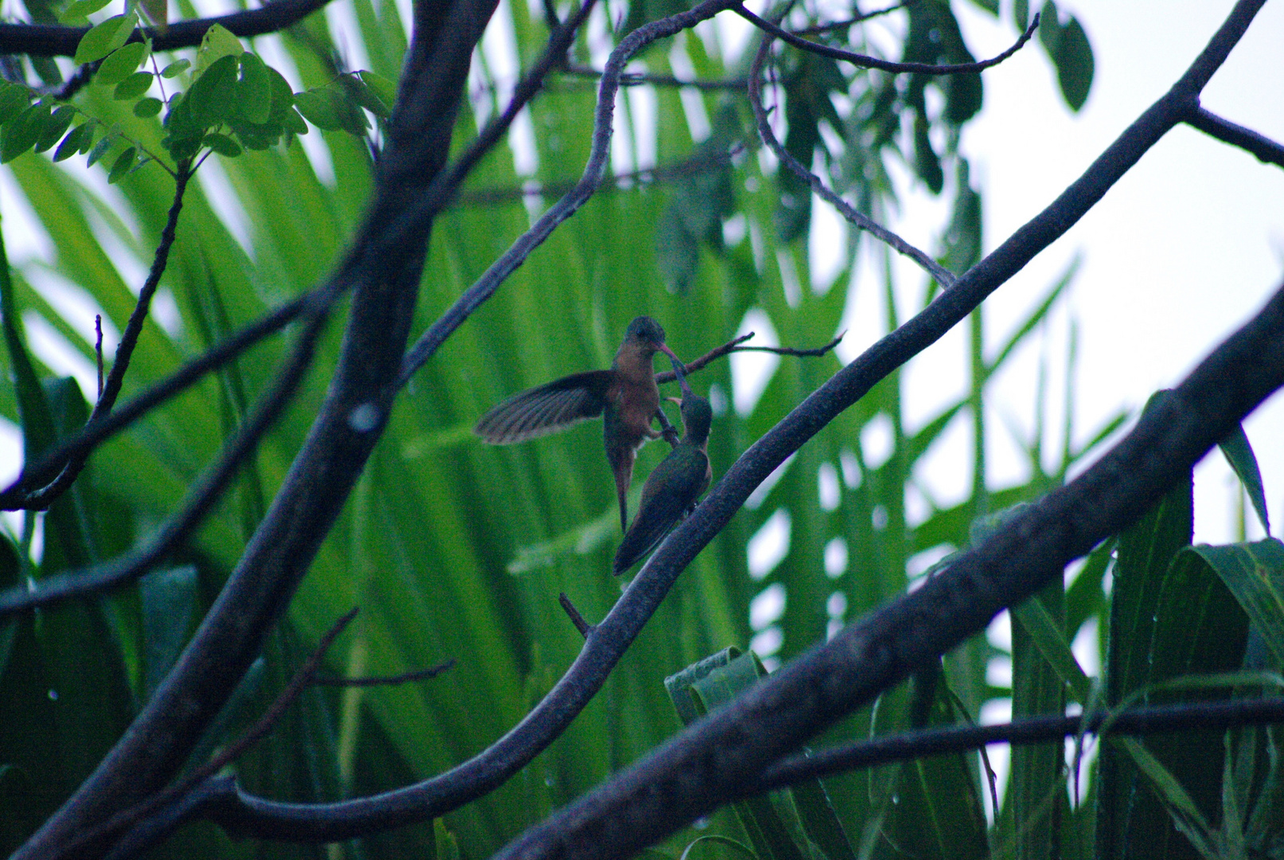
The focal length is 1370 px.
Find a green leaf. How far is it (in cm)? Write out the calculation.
Position in the image: (1247, 471)
Edges: (1231, 431), (1270, 532)
Apparent size = sqrt((1270 - 1231)**2 + (532 - 431)**2) = 108 px
Physical size ~ 4.8 cm
Depth = focal length * physical size / apparent size = 1370 * 4.8 / 108 = 60.9 cm
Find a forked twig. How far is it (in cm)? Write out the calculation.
Position in the image: (823, 188)
Edges: (749, 75), (942, 285)
Apparent size = sqrt((942 - 749)**2 + (285 - 75)**2) = 285 px
Physical size ~ 12.7 cm
Depth = focal length * physical size / apparent size = 1370 * 12.7 / 285 = 61.0 cm
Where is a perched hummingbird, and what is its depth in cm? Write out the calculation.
Position in the image: (670, 482)
Edges: (622, 572), (706, 400)
Apparent size = sqrt((706 - 622)**2 + (572 - 400)**2) = 191 px
Physical size ~ 8.0 cm
Depth = focal length * physical size / apparent size = 1370 * 8.0 / 191 = 57.4 cm
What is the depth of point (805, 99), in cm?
82.5
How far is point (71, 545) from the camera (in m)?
0.822
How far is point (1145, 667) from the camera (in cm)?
65.8
